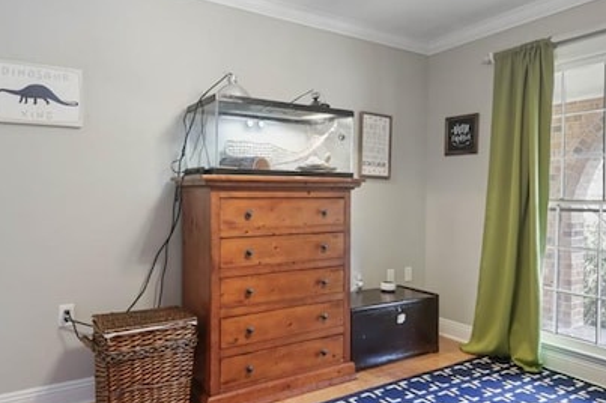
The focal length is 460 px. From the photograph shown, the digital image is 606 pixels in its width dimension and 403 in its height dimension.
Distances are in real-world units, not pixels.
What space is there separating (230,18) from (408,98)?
1512 mm

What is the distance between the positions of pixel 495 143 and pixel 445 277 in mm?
1080

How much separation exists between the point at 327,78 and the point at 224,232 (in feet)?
4.92

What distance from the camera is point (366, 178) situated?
334 cm

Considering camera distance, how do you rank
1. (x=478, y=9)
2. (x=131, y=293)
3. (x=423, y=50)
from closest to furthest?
(x=131, y=293), (x=478, y=9), (x=423, y=50)

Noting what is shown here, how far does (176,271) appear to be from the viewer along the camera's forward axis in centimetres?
259

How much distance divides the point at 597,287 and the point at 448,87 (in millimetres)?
1727

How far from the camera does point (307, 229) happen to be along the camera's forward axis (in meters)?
2.46

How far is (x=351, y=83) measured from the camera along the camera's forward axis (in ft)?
10.9

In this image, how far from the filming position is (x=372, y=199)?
3.41 meters

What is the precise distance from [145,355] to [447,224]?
7.77ft

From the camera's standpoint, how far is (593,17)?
2.65m

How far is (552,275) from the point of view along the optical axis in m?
2.89

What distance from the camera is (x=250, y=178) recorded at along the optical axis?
223 centimetres

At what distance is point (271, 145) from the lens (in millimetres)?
2641

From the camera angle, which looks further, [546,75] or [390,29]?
[390,29]

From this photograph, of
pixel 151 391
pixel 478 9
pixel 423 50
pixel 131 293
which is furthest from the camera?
pixel 423 50

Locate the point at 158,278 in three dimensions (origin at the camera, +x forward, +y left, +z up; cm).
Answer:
(254, 80, -43)

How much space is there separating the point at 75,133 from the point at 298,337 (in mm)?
1548

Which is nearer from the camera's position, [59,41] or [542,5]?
[59,41]

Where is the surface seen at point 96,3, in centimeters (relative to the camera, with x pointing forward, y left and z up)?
(238, 105, 100)

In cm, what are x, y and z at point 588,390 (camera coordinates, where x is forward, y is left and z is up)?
(246, -156, -103)
